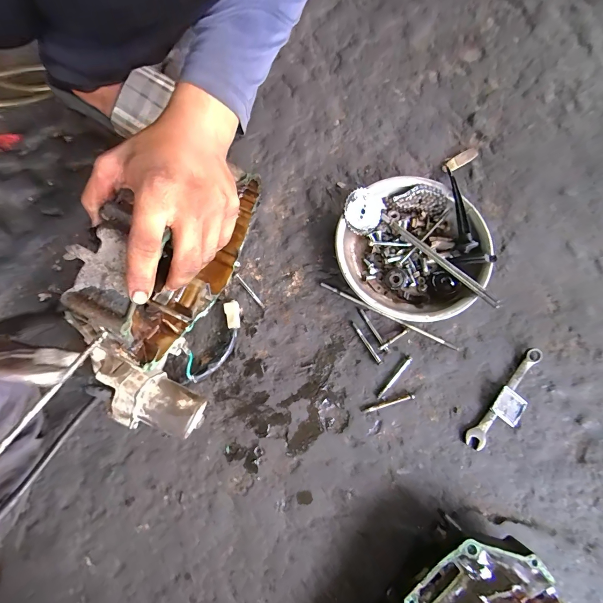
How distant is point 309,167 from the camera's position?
50.7 centimetres

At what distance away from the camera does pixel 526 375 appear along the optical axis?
0.434 metres

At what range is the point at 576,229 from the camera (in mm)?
471

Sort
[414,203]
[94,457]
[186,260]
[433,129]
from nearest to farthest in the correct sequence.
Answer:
[186,260]
[94,457]
[414,203]
[433,129]

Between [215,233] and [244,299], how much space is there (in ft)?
0.625

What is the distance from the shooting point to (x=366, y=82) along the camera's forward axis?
1.764 ft

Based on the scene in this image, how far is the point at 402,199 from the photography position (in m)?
0.479

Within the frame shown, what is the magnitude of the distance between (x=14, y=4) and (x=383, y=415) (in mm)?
538

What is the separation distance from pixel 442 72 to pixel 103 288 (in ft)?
2.167

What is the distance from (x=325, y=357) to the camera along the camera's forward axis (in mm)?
428

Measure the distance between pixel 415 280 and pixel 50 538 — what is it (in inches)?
21.44

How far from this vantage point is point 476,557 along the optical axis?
322mm

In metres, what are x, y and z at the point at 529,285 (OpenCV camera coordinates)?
(0.333, -0.023, 0.469)

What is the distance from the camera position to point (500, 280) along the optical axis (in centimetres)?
48.6

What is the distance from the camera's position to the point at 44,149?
46.2 cm

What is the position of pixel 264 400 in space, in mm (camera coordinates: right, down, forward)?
(-48, 126, 410)

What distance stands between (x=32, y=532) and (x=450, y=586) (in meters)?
0.455

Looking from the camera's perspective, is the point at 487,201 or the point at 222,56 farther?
the point at 487,201

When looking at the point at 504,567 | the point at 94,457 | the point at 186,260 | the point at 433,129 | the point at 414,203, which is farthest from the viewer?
the point at 433,129

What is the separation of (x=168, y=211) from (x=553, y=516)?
541 mm

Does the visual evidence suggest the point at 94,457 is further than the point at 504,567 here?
Yes

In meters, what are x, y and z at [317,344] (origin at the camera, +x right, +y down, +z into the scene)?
(0.022, 0.058, 0.436)

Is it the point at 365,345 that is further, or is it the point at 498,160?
the point at 498,160
